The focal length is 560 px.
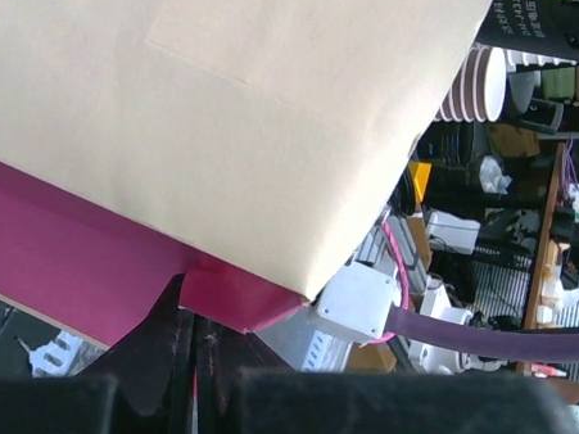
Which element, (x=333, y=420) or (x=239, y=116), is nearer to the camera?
(x=333, y=420)

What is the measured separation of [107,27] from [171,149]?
25 mm

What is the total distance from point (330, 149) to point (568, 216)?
3.289 metres

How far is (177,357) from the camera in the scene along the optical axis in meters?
0.086

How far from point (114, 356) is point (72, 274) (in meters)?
0.059

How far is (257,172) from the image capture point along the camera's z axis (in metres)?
0.098

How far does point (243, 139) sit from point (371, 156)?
0.89 inches

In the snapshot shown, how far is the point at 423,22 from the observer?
96 mm

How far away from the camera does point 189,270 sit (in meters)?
0.128

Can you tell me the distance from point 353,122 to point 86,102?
4.7 centimetres

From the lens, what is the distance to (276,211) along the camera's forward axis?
0.100m

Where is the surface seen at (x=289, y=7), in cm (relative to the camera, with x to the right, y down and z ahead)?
(0.0, -3.6, 9.5)

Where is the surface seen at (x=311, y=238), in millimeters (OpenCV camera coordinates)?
(4, 4, 102)

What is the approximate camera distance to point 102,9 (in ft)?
0.309

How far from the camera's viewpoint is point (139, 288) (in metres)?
0.132

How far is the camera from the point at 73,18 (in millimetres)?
94

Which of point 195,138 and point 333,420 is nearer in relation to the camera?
point 333,420

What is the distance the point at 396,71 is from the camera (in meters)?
0.097

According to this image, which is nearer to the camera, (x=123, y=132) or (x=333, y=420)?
(x=333, y=420)

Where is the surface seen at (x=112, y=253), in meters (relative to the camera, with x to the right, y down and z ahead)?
(-0.042, 0.009, 0.128)
